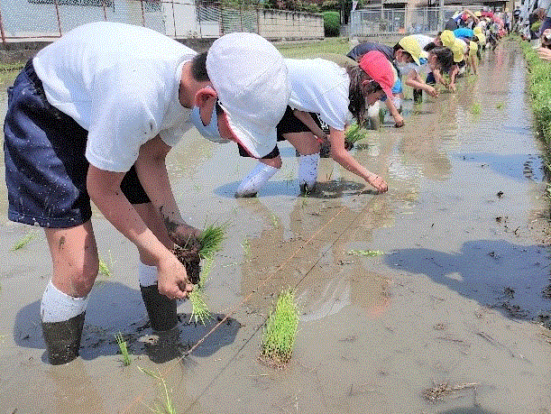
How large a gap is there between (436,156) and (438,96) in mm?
4756

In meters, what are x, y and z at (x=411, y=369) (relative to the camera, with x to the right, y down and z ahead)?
(0.52, 0.62, 2.07)

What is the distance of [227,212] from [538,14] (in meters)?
4.70

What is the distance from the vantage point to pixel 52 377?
83.2 inches

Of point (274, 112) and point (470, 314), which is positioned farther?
point (470, 314)

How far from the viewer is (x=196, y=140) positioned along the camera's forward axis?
6222 millimetres

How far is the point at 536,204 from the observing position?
3.85 meters

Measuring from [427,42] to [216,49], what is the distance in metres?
8.23

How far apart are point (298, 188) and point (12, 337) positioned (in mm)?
2609

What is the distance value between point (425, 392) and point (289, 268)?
4.04 feet

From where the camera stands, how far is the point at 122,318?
100 inches

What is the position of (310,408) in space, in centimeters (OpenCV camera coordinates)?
(12, 70, 189)

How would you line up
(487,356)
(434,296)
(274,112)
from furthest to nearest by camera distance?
(434,296) → (487,356) → (274,112)

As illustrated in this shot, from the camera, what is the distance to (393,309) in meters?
2.52

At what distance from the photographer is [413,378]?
2.02 meters

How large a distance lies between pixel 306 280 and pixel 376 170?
228cm

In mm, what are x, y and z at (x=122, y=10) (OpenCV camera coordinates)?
(-5570, -7144, 19750)

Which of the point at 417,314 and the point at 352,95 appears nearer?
the point at 417,314

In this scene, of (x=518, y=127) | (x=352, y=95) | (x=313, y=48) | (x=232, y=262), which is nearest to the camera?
(x=232, y=262)

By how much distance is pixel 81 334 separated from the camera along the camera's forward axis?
2282 millimetres

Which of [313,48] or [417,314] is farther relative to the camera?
[313,48]

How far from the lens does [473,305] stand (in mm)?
2510

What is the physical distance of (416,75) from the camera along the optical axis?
24.5 feet
